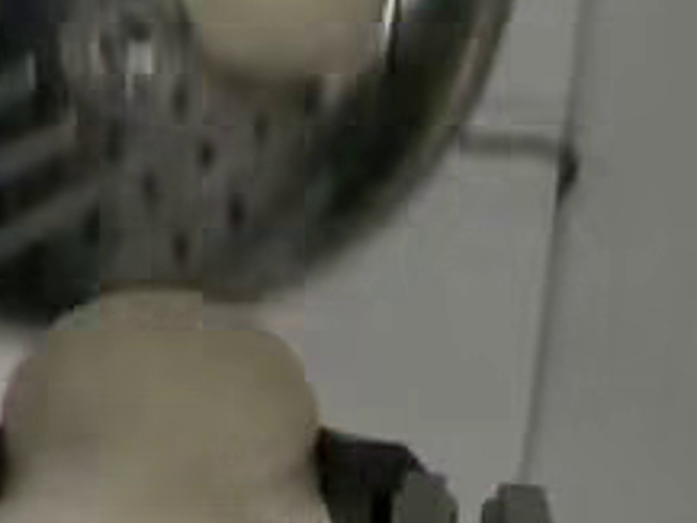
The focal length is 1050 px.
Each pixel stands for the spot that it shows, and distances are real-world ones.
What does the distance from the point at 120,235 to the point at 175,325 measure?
5.47 inches

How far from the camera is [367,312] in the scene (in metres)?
0.560

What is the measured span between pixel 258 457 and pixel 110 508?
0.031 metres

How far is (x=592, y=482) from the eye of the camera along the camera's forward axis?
56.4 cm

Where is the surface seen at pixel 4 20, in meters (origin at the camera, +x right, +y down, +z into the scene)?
(-0.117, -0.083, 0.344)

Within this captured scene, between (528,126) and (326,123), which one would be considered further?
(528,126)

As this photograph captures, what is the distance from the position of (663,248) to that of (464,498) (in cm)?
16.0

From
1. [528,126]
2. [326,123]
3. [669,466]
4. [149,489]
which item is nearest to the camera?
[149,489]

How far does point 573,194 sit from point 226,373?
433mm

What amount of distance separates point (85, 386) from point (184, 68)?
0.602ft

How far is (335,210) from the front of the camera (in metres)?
0.333

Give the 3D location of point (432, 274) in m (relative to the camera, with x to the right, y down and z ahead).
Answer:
(0.040, 0.006, 0.578)

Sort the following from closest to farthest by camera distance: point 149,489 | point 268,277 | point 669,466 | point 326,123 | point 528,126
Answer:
point 149,489 < point 268,277 < point 326,123 < point 669,466 < point 528,126

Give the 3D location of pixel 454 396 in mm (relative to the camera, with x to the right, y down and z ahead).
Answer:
(51, 70, 580)

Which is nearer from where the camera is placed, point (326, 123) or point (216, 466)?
point (216, 466)

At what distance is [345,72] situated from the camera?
36.8 centimetres

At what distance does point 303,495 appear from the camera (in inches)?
8.42

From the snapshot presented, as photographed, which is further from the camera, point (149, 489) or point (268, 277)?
point (268, 277)

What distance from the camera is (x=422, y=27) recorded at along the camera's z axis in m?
0.349

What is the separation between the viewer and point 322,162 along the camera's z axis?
1.172 feet

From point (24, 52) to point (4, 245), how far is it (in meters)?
0.068

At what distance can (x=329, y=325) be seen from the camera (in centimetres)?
55.1

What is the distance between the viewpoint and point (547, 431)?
59.8 cm
